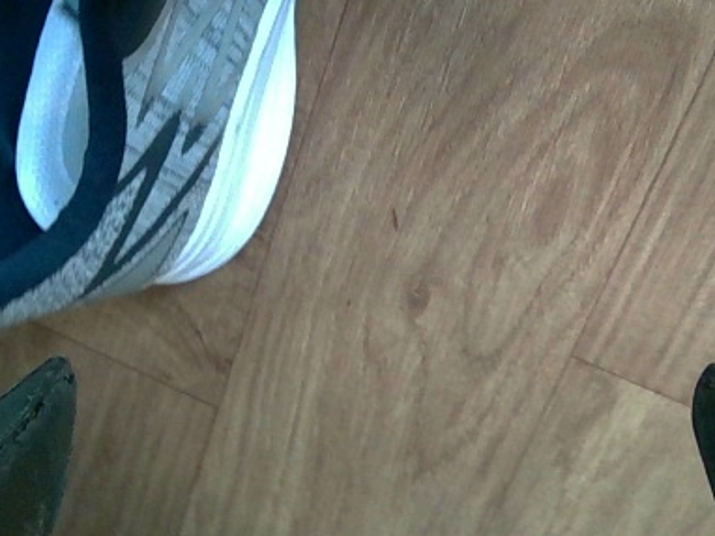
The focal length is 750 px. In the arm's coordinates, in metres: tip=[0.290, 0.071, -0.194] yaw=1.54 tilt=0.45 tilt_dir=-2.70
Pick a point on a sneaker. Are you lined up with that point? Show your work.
Sneaker: pixel (146, 40)
Spot straight below the gripper: (444, 234)
Error right in the image ≈ -0.056 m
Error up in the image ≈ 0.051 m
Image right, in the arm's axes = (cos(yaw), sin(yaw)) = (cos(1.54), sin(1.54)) = (0.031, 1.000)
Image up, in the arm's axes = (-sin(yaw), cos(yaw)) = (-1.000, 0.031)
Move = error right * image right + error up * image up = -0.056 * (0.031, 1.000) + 0.051 * (-1.000, 0.031) = (-0.053, -0.054) m
Goal = tip + move = (0.290, 0.071) + (-0.053, -0.054) = (0.237, 0.017) m
Distance to move = sqrt((-0.053)^2 + (-0.054)^2) = 0.076 m
Lined up (within 0.02 m)? 0.076 >= 0.02, so no
